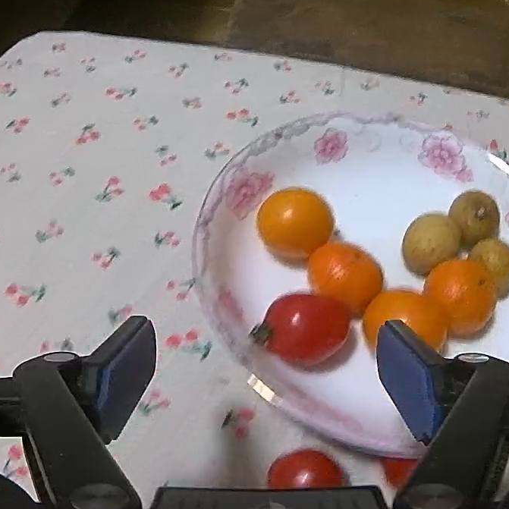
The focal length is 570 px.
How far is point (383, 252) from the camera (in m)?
0.278
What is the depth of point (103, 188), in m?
0.296
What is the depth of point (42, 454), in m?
0.068
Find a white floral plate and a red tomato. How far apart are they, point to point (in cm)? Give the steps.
White floral plate: pixel (387, 171), depth ~ 30.6 cm
Red tomato: pixel (303, 328), depth ~ 21.6 cm
Difference in the image plane ~ 8.3 cm
Depth difference = 30.6 - 21.6 = 9.0 cm
Total distance = sqrt(difference in the image plane**2 + depth difference**2) = sqrt(8.3**2 + 9.0**2) = 12.2 cm
